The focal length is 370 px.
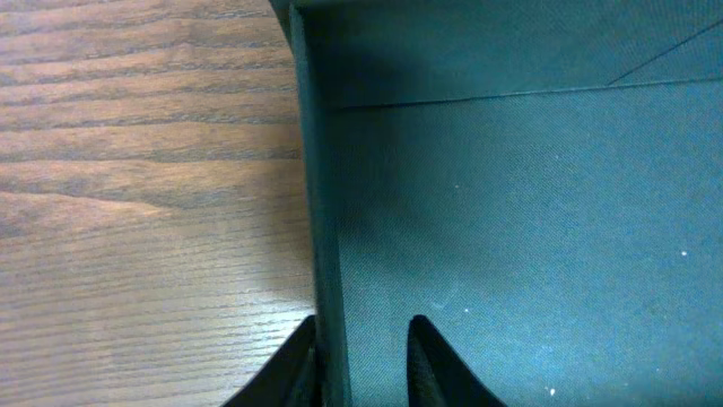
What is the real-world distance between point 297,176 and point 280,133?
0.064 ft

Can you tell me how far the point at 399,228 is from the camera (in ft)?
0.497

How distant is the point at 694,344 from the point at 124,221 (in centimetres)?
24.3

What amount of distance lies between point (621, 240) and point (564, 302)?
1.40 inches

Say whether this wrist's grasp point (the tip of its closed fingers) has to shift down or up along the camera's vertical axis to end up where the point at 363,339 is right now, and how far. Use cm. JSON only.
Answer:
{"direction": "down", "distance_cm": 2.2}

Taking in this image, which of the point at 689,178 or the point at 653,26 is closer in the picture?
the point at 653,26

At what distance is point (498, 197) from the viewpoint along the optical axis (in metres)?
0.151

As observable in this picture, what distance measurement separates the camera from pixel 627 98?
15.1cm

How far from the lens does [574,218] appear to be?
152 millimetres

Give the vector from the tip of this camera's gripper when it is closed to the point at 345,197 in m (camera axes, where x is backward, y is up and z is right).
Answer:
(-0.056, 0.036, -0.007)

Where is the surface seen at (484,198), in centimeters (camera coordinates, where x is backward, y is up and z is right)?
(-15.1, 0.2, 4.9)

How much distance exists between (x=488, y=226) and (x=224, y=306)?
0.376 ft

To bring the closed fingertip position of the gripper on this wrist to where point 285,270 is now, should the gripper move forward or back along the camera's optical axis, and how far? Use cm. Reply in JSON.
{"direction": "forward", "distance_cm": 5.8}

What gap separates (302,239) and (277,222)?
13 mm

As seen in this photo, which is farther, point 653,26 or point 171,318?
point 171,318

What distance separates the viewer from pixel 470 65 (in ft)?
0.388

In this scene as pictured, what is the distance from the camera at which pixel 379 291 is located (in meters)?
0.151

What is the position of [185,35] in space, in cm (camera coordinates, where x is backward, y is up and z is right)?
(-15.4, 7.1, -7.6)

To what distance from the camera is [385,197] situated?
0.496ft

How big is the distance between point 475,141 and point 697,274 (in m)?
0.109

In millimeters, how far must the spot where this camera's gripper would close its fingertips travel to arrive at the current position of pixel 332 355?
12

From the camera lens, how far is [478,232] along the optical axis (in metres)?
0.151

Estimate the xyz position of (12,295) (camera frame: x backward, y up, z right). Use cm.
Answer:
(-15.1, -3.8, -14.6)

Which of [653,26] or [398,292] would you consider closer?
[653,26]

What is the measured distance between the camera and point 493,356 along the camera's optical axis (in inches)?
5.93
